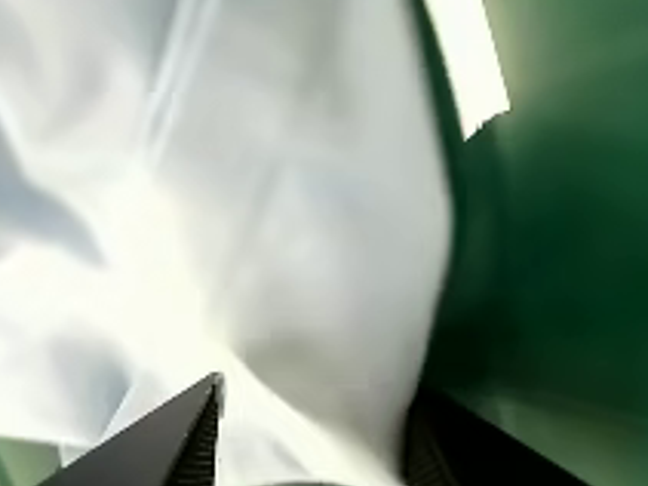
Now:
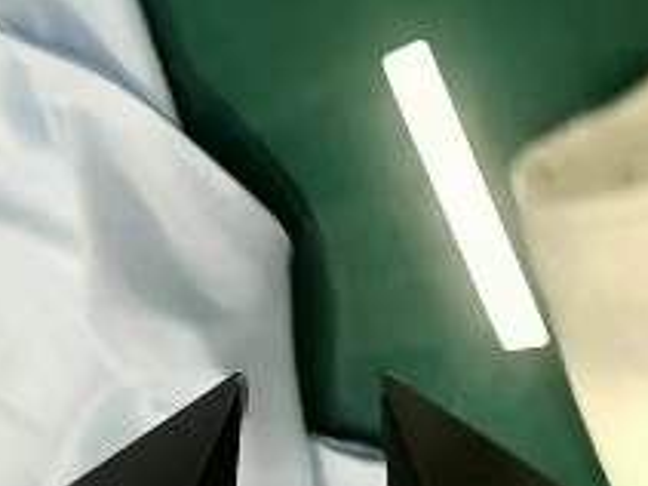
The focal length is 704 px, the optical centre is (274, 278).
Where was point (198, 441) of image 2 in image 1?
on the gripper
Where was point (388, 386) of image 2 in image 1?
on the gripper
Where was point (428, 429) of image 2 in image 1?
on the gripper
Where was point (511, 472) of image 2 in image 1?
on the gripper
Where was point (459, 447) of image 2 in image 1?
on the gripper
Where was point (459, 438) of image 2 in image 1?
on the gripper
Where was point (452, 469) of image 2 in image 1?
on the gripper
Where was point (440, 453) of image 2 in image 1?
on the gripper
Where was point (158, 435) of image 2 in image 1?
on the gripper
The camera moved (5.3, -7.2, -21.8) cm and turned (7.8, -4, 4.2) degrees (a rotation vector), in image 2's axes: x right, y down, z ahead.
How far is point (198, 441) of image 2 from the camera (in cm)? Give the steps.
Match in image 1: it moves with the camera, so can't triangulate
Depth ~ 12.7 cm
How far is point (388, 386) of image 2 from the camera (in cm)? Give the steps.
Match in image 1: it moves with the camera, so can't triangulate
Depth ~ 15.5 cm
